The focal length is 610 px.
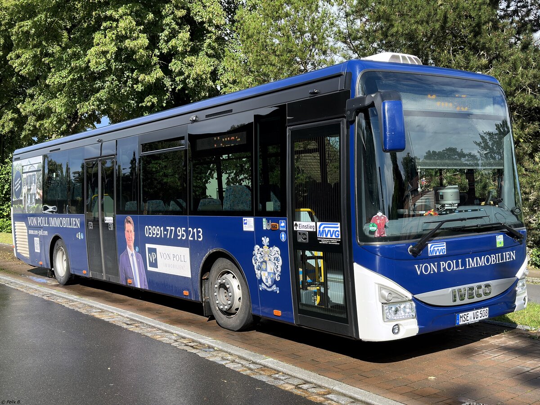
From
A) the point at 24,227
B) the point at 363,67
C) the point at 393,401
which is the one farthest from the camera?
the point at 24,227

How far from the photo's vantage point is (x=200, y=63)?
20453 millimetres

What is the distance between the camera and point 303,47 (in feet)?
51.1

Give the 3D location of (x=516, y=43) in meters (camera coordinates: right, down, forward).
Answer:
(6.07, -3.91, 14.91)

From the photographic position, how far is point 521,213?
716 cm

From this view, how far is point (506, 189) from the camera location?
6992mm

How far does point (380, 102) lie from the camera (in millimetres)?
5770

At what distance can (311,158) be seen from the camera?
6766 mm

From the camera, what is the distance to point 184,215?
9.12 meters

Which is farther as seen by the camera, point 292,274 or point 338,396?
point 292,274

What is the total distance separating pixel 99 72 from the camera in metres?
21.9

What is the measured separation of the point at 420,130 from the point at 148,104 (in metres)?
15.8

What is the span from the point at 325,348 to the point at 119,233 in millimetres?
5058

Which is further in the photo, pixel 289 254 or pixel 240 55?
pixel 240 55

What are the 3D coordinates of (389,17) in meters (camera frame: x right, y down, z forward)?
(2.92, -4.54, 14.84)

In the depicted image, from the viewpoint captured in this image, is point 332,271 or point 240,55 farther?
point 240,55

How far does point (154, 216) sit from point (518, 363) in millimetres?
5891

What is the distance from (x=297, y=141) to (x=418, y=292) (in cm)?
217

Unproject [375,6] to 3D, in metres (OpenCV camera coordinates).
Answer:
(2.65, -4.93, 15.19)

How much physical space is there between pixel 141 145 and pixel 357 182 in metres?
5.27

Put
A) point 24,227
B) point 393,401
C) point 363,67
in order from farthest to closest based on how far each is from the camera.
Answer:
1. point 24,227
2. point 363,67
3. point 393,401

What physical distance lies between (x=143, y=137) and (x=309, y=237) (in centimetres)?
461

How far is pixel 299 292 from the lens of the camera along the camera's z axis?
22.6 ft
